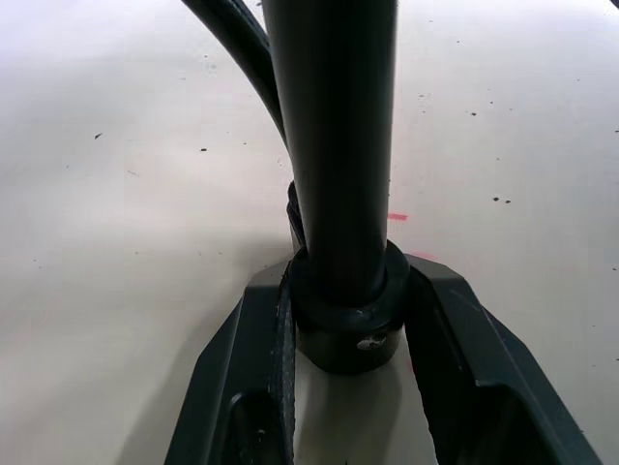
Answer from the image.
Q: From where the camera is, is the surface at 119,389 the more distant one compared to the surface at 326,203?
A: yes
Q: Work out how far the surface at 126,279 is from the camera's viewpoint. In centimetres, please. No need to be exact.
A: roughly 11 centimetres
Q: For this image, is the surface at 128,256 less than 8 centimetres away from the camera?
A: no
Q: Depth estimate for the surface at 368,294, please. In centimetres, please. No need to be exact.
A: roughly 8 centimetres
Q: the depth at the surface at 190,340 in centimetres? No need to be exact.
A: roughly 10 centimetres
